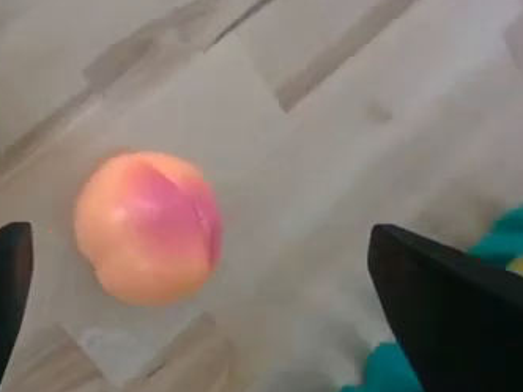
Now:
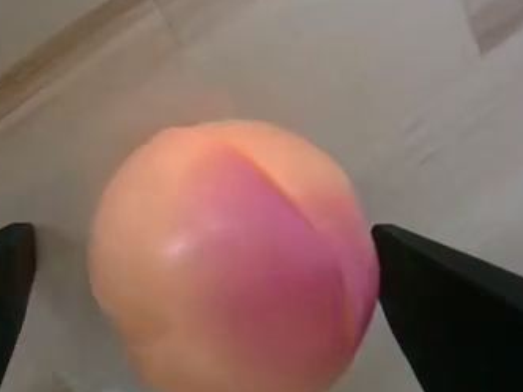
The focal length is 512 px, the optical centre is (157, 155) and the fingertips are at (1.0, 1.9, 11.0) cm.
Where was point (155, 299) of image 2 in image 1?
[109, 238]
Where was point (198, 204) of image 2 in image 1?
[127, 191]
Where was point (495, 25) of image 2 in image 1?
[290, 96]
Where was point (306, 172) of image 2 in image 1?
[181, 171]
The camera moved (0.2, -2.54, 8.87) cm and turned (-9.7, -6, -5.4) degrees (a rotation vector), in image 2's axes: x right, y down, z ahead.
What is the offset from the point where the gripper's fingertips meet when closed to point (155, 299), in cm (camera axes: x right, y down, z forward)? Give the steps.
Same point in image 1: (109, 238)
Lens distortion: small
Corrected for the turn = (109, 238) rotated by (9.7, 6, 5.4) degrees = (160, 148)
Parallax in y = 148 - 299 = -151 px
Pixels from centre = 148 - 155 = -7 px
Depth = (focal length * move down - pixels from centre * move ahead) / parallax = (512 * (-2.54) - (-7) * 8.87) / (-151) = (-1300.48 - (-62.09)) / (-151) = -1238.39 / (-151) = 8.2 cm
Right of the camera = (x - centre x) * depth / focal length = (155 - 157) * 8.2 / 512 = 0.0 cm
Down from the camera = (y - centre y) * depth / focal length = (299 - 155) * 8.2 / 512 = 2.3 cm
Offset = (right, down, depth) - fingertips = (0.0, 2.3, 8.2) - (1.0, 1.9, 11.0) = (-1.0, 0.4, -2.8) cm
If I closed now, would that point be between the fingertips? maybe
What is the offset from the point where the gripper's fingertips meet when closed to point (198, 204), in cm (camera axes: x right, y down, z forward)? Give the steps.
Same point in image 1: (127, 191)
Lens distortion: small
Corrected for the turn = (127, 191) rotated by (9.7, 6, 5.4) degrees = (182, 104)
Parallax in y = 104 - 204 = -100 px
Pixels from centre = 104 - 155 = -51 px
Depth = (focal length * move down - pixels from centre * move ahead) / parallax = (512 * (-2.54) - (-51) * 8.87) / (-100) = (-1300.48 - (-452.37)) / (-100) = -848.11 / (-100) = 8.5 cm
Right of the camera = (x - centre x) * depth / focal length = (198 - 157) * 8.5 / 512 = 0.7 cm
Down from the camera = (y - centre y) * depth / focal length = (204 - 155) * 8.5 / 512 = 0.8 cm
Offset = (right, down, depth) - fingertips = (0.7, 0.8, 8.5) - (1.0, 1.9, 11.0) = (-0.3, -1.1, -2.5) cm
If I closed now, would that point be between the fingertips? no
